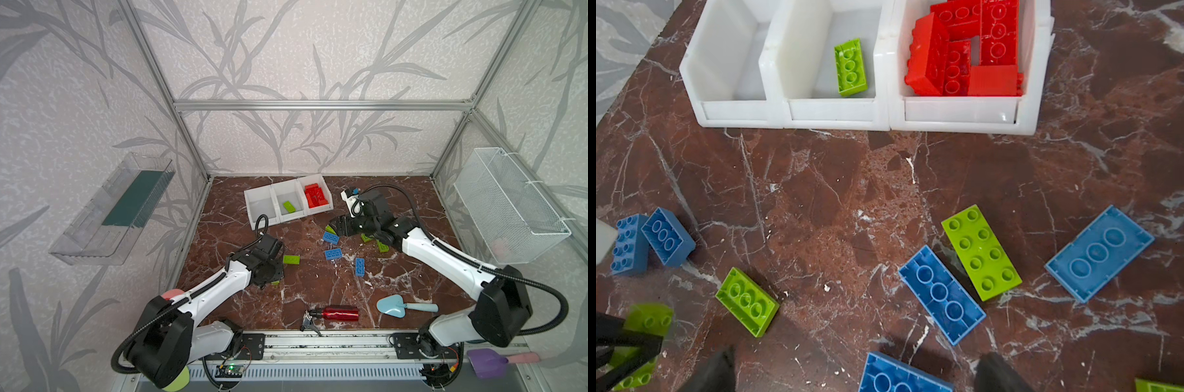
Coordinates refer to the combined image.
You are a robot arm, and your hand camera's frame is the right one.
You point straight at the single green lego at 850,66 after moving 0.5 cm to the right and 2.6 cm up.
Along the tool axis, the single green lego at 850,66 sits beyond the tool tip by 32.2 cm.
